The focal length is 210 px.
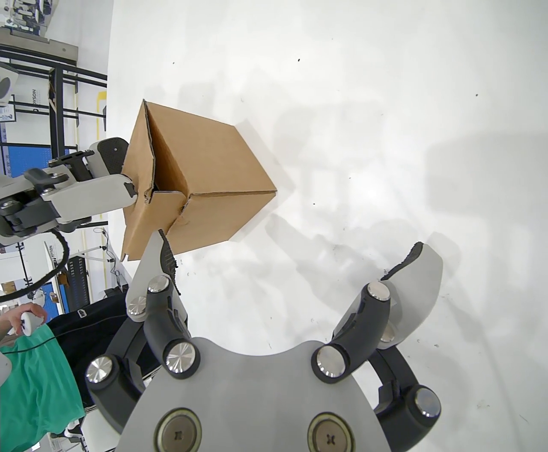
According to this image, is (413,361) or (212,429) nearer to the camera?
(212,429)

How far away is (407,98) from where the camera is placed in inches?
4.19

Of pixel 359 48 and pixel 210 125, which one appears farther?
pixel 210 125

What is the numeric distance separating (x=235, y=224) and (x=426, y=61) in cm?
16.9

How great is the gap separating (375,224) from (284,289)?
9.6 centimetres

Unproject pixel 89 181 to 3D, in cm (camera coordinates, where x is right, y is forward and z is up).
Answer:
(-10.8, 12.4, 2.5)

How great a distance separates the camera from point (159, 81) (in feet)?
0.878

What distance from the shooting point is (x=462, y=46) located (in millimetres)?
87

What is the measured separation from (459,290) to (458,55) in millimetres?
119

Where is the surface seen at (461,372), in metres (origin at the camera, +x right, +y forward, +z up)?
(0.111, 0.105, -0.085)

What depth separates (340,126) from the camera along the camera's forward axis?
5.21 inches

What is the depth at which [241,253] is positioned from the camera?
8.38 inches

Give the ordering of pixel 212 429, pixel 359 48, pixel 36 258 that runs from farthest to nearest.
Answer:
1. pixel 36 258
2. pixel 359 48
3. pixel 212 429

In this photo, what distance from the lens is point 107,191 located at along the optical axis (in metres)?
0.126

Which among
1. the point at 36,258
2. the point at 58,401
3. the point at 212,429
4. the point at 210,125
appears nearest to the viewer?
the point at 212,429

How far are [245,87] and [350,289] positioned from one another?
0.610ft

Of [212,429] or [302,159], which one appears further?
[302,159]

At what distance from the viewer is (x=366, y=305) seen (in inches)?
2.82

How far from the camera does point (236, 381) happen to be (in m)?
0.055

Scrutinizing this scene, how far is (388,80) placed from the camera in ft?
0.363

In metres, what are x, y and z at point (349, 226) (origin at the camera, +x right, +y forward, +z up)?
(0.056, 0.138, -0.003)

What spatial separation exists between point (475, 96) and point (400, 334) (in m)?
0.115

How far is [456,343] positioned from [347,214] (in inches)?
3.72
